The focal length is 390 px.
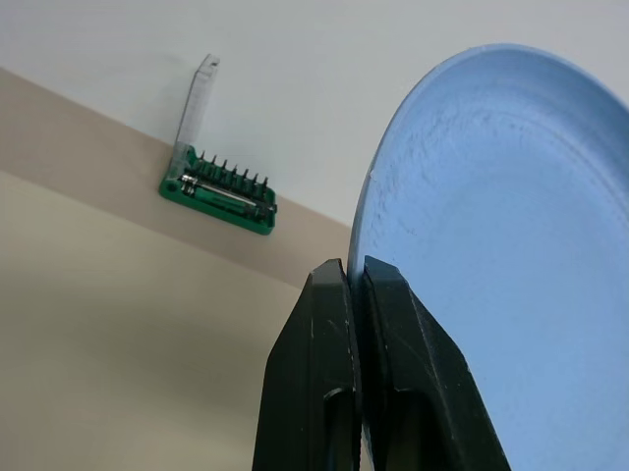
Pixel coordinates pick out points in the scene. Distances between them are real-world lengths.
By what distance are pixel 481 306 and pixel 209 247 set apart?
1.154 feet

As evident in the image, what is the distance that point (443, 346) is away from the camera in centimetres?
6.8

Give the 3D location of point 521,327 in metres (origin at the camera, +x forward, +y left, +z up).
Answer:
(0.140, -0.075, -0.033)

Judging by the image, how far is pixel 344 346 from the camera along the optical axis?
6.5cm

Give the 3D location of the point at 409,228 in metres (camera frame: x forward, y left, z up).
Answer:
(0.126, -0.030, 0.003)

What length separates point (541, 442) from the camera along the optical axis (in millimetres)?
133

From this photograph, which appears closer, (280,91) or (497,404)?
(497,404)

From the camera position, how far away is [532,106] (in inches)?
6.46

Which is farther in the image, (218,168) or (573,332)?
(218,168)

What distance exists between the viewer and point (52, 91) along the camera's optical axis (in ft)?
1.677

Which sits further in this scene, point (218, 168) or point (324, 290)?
point (218, 168)

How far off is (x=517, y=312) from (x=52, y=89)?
607 mm

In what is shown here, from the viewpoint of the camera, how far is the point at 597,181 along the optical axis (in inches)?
7.19

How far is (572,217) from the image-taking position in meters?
0.171

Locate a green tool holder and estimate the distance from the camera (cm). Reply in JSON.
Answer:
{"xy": [218, 191], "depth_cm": 50.2}

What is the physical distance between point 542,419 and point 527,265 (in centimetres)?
5.6

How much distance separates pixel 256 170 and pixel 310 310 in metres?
0.530

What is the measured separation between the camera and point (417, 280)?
123 mm
